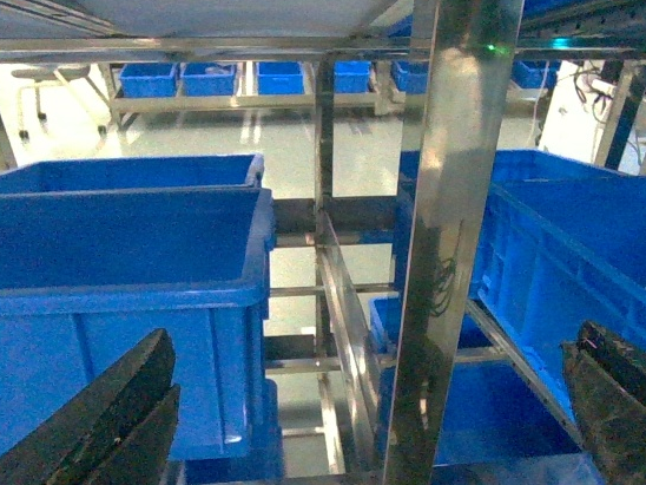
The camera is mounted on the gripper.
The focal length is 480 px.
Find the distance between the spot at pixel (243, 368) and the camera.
About 0.392 m.
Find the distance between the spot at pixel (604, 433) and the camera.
About 0.088 m.
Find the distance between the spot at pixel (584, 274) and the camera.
About 0.420 m.
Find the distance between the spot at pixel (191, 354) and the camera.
About 0.380 m.
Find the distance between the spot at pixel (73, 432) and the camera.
About 0.069 m.
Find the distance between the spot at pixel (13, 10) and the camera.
About 0.280 m.
